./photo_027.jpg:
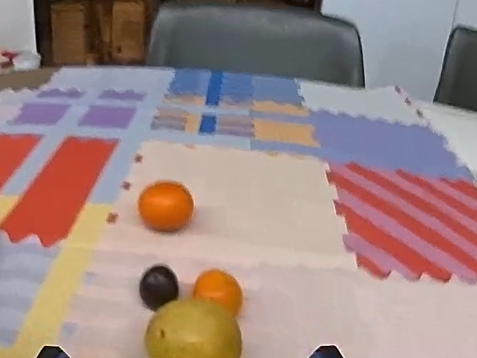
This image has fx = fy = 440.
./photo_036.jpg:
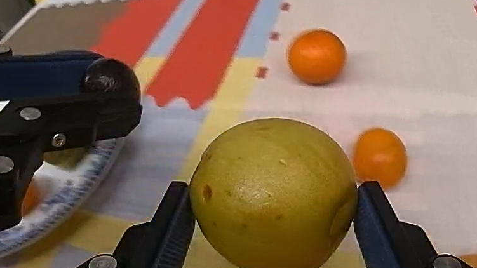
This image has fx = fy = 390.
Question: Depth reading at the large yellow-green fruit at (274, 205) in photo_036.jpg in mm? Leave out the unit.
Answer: 91

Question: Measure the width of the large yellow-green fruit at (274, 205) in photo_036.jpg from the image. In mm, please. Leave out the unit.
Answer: 45

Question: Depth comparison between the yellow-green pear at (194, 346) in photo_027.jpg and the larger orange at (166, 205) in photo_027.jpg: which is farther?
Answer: larger orange

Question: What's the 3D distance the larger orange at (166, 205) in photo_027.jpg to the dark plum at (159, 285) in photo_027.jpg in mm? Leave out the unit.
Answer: 73

